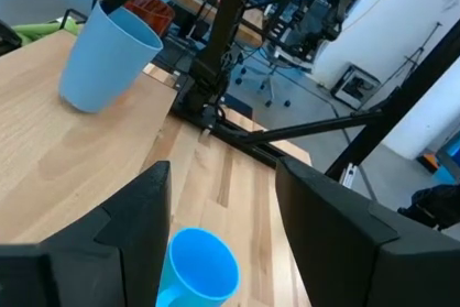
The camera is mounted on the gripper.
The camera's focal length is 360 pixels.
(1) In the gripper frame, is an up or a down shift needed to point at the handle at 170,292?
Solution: Down.
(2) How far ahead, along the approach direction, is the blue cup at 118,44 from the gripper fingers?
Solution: 24.5cm.
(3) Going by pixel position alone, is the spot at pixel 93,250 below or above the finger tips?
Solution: Below.
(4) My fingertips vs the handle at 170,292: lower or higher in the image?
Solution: Higher.
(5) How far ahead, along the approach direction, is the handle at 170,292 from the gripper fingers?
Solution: 17.3cm.
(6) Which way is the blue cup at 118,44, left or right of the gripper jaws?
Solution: Left.
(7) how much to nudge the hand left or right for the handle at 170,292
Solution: Left by 3.0cm.
